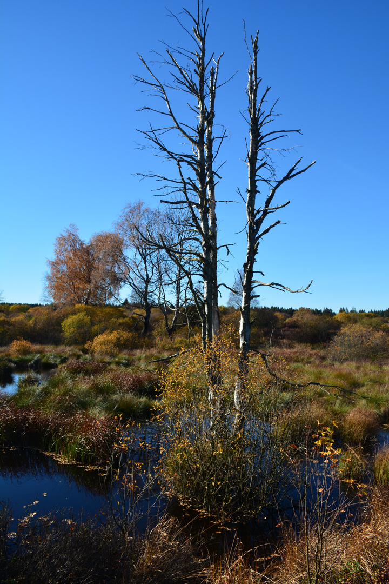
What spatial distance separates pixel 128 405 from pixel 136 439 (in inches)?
68.4

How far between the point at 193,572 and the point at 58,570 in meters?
1.41

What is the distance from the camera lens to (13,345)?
62.3 feet

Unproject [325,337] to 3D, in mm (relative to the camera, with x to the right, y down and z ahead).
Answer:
(10657, 3670, 27547)

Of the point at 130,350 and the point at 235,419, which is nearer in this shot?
the point at 235,419

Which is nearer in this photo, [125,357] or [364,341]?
[125,357]

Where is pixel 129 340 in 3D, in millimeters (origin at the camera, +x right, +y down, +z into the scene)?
(-3962, 2976, 20609)

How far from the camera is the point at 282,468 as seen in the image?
16.1 ft

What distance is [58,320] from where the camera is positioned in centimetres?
2488

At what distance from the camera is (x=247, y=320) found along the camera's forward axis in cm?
626

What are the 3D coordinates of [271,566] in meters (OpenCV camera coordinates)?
(0.83, 2.97, 3.66)

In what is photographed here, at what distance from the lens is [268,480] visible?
4.79m

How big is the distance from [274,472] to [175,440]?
149 cm

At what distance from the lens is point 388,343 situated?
66.5ft

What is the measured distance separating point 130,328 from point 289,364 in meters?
12.9

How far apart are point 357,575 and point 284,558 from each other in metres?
0.93

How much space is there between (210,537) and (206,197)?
5.41 meters

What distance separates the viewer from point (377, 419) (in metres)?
9.07

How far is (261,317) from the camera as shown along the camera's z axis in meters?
29.0

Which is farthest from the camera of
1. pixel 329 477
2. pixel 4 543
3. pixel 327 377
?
pixel 327 377

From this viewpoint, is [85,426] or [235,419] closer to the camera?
[235,419]

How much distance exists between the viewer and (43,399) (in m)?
8.70

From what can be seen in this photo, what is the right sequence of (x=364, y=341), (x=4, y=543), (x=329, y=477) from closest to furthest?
(x=4, y=543) < (x=329, y=477) < (x=364, y=341)
